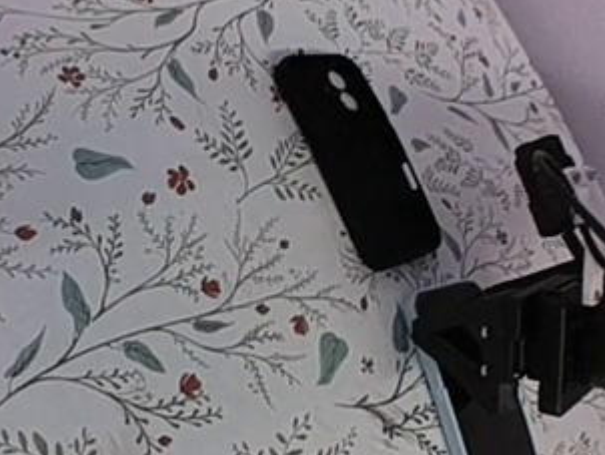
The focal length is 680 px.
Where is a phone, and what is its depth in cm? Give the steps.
Position in the image: (347, 131)
Opposite edges: (309, 55), (410, 260)
Size in the image = sqrt((410 - 309)**2 + (260 - 55)**2) = 229 px
Physical size ~ 15.3 cm
Depth = focal length * physical size / size in the image = 680 * 15.3 / 229 = 45.4 cm
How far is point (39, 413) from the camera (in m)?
0.279
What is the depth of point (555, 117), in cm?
63.6
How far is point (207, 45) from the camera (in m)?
0.402
